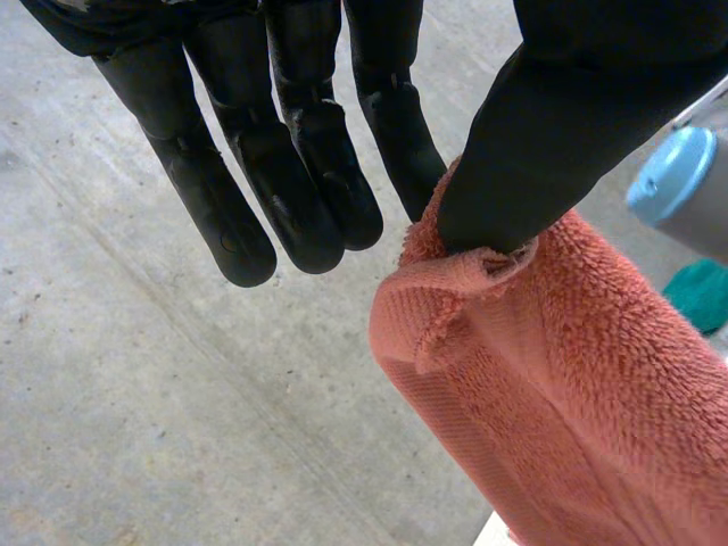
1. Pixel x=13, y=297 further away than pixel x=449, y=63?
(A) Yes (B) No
(B) No
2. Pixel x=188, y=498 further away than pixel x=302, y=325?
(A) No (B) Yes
(A) No
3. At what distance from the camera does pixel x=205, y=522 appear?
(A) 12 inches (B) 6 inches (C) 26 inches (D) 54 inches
(C) 26 inches
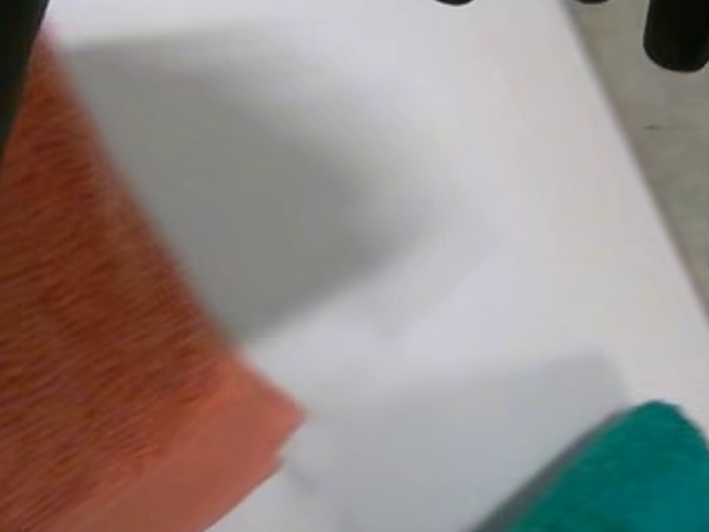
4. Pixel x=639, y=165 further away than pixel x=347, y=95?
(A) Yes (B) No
(A) Yes
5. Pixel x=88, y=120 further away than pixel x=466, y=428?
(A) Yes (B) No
(B) No
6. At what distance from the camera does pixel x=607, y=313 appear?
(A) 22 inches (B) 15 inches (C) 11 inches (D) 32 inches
(B) 15 inches
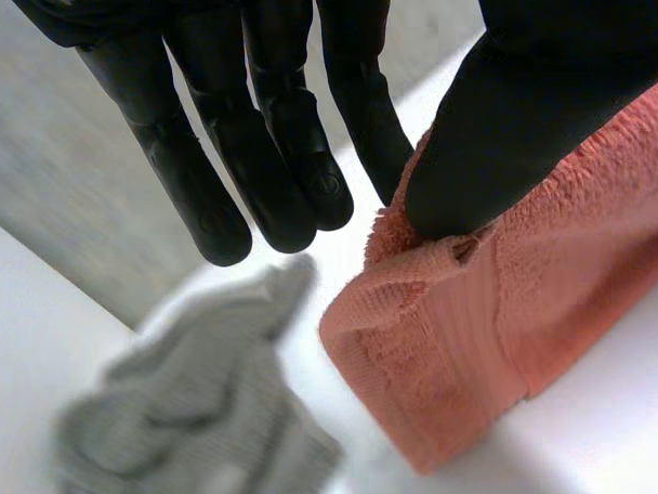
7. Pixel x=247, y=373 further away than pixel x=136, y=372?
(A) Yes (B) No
(B) No
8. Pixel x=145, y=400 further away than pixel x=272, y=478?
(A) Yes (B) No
(A) Yes
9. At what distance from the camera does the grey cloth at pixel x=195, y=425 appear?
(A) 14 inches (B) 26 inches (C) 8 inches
(A) 14 inches
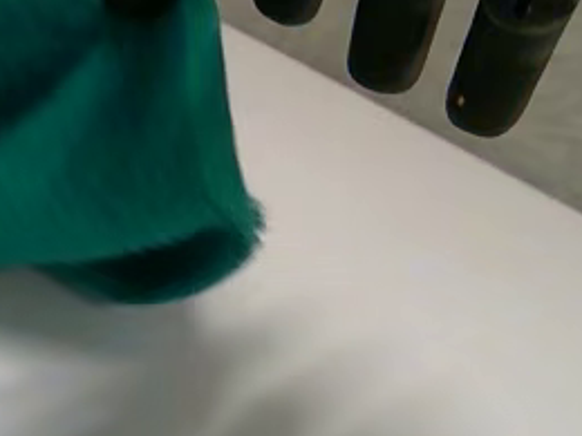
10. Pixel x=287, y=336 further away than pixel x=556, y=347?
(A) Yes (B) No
(B) No
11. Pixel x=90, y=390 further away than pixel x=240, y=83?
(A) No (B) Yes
(A) No
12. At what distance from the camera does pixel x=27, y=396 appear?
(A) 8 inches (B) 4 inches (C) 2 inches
(A) 8 inches
